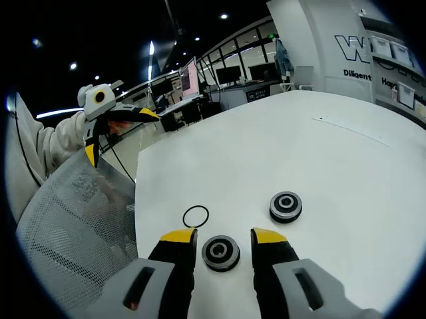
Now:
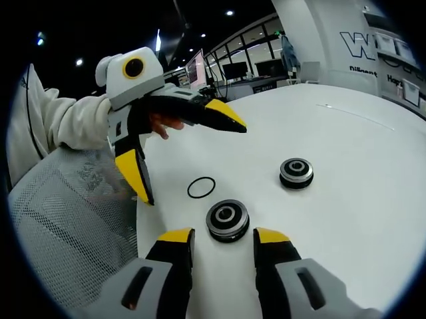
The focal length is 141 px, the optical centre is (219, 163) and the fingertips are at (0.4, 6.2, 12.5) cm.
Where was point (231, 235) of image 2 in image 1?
[224, 267]
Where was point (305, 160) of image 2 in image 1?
[294, 194]
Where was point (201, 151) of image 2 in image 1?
[193, 175]
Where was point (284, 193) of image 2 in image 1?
[274, 227]
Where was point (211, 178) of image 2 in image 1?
[204, 207]
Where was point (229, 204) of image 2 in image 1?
[222, 240]
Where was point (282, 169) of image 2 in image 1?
[272, 204]
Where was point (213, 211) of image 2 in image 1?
[208, 245]
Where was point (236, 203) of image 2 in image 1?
[228, 239]
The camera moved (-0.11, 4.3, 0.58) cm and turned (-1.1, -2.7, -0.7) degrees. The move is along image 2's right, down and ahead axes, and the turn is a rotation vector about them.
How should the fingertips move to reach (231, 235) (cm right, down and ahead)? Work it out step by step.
In image 1: (224, 267)
Lens distortion: too large to triangulate
Estimated depth: about 11.5 cm
Right of the camera: about 1.1 cm
Down from the camera: about 6.5 cm
Offset = (right, down, depth) - fingertips = (1.1, 6.5, 11.5) - (0.4, 6.2, 12.5) = (0.7, 0.3, -1.0) cm
Between the fingers? yes
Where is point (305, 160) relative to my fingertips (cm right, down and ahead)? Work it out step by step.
In image 1: (294, 194)
Lens distortion: too large to triangulate
Estimated depth: about 15.5 cm
Right of the camera: about 10.9 cm
Down from the camera: about -0.4 cm
Offset = (right, down, depth) - fingertips = (10.9, -0.4, 15.5) - (0.4, 6.2, 12.5) = (10.5, -6.6, 3.0) cm
Between the fingers? no
